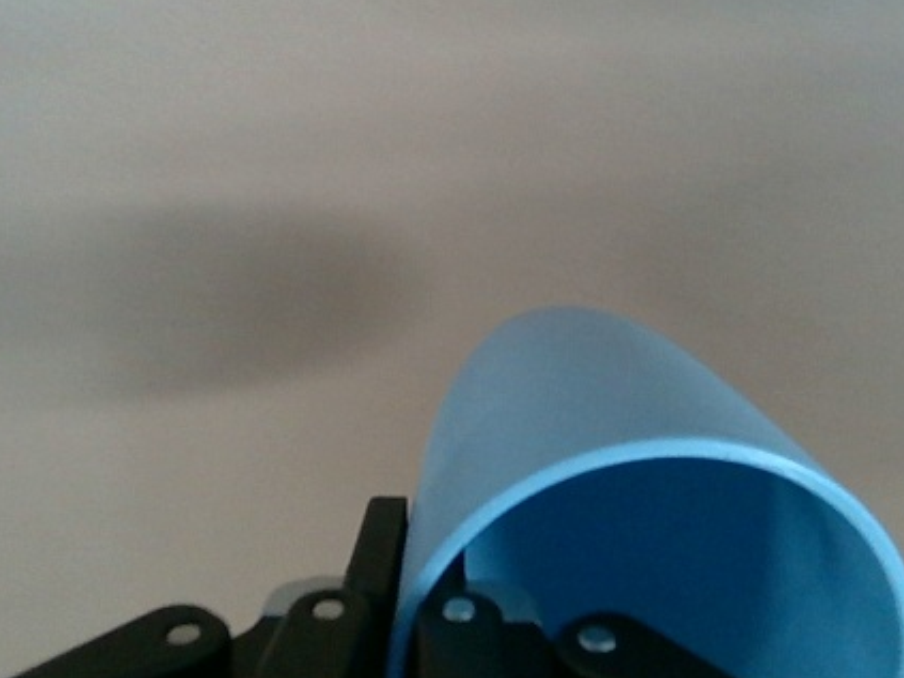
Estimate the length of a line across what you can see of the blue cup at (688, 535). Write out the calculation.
Actual size ~ 7.2 cm
Edge pixels: (411, 540), (885, 533)
Size in the image = sqrt((885 - 411)**2 + (540 - 533)**2) = 474 px
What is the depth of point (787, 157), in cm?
32.2
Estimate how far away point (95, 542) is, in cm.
35.2
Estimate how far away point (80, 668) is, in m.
0.105
